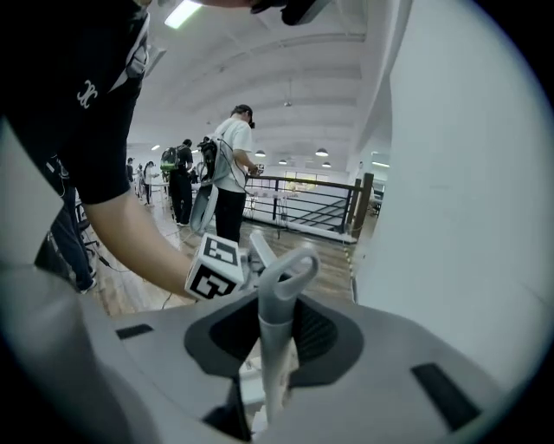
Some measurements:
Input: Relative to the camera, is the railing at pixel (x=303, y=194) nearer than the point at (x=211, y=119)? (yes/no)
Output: yes
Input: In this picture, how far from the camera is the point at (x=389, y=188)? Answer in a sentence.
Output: Its depth is about 0.81 m.
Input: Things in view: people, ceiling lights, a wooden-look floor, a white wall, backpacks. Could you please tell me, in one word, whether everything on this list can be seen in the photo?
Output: Yes
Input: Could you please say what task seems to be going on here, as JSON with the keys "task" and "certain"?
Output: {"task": "someone reaching in to handle a device with black-and-white square markers", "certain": false}
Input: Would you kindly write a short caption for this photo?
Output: Wide-angle view of a bright, busy indoor workspace
